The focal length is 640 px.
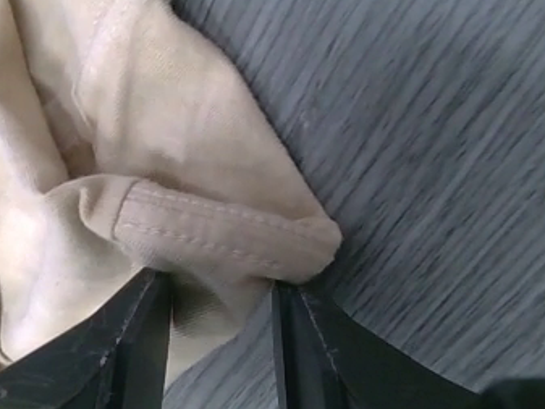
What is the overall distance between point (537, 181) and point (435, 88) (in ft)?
0.09

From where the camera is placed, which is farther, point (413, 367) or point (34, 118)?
point (34, 118)

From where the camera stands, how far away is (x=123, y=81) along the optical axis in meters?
0.14

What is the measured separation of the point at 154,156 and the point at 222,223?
27 millimetres

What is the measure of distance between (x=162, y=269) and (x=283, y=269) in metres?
0.03

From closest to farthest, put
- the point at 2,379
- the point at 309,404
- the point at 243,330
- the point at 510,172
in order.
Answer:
the point at 2,379
the point at 309,404
the point at 510,172
the point at 243,330

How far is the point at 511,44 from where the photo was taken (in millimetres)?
117

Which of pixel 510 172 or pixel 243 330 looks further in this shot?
pixel 243 330

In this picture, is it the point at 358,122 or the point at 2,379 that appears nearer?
the point at 2,379

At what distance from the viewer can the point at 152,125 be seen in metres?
0.14

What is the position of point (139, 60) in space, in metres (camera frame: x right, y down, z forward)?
(-0.030, -0.032, 0.141)

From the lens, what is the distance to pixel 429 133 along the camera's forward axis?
0.13 m

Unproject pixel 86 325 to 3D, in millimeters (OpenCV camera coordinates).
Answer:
(-31, 20, 103)

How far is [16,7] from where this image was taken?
0.17 m

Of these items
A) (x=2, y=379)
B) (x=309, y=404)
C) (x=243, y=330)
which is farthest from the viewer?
(x=243, y=330)

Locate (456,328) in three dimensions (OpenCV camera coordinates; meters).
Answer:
(0.039, 0.026, 0.136)

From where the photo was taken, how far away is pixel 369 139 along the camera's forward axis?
0.14 m

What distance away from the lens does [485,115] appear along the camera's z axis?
0.12 metres

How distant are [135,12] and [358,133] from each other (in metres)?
0.06

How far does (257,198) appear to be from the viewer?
0.14m

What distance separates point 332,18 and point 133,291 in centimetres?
6.9

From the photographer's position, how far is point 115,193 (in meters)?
0.14
